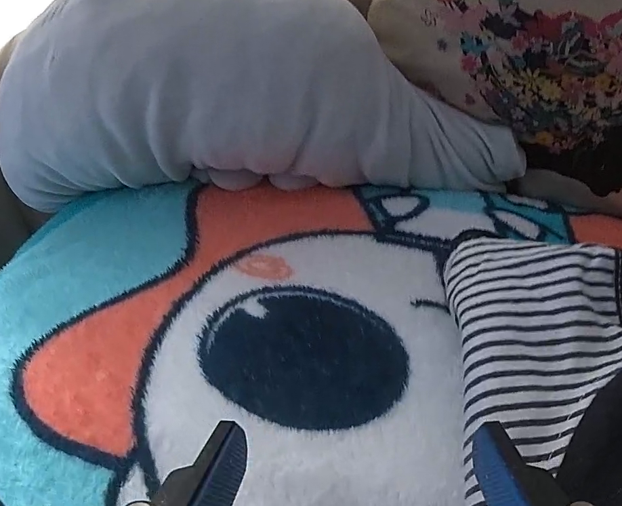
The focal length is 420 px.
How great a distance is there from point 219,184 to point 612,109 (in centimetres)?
30.2

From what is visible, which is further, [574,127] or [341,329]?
[574,127]

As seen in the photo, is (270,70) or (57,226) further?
(57,226)

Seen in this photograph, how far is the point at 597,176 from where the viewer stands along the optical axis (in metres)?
0.268

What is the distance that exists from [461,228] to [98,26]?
29.6 centimetres

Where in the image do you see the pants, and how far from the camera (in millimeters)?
(600, 384), 123 millimeters

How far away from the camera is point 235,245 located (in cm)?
27.4

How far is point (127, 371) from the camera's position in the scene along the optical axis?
188 millimetres

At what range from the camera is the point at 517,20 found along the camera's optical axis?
21.1cm

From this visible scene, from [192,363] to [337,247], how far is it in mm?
120

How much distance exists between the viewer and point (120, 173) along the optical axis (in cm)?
30.7

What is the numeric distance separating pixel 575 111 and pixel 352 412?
245mm

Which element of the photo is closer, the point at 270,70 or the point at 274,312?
the point at 274,312

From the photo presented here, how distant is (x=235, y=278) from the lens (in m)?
0.246

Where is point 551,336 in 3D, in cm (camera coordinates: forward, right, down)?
(14.1, 9.4, 3.0)

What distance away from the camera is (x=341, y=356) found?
196 mm

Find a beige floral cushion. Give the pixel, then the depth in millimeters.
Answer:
(587,25), 190 millimeters

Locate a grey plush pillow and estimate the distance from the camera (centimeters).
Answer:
(200, 86), 25.2 centimeters

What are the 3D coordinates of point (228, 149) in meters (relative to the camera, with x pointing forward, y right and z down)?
(0.287, -0.059, -0.074)

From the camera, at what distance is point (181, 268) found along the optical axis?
0.838 ft
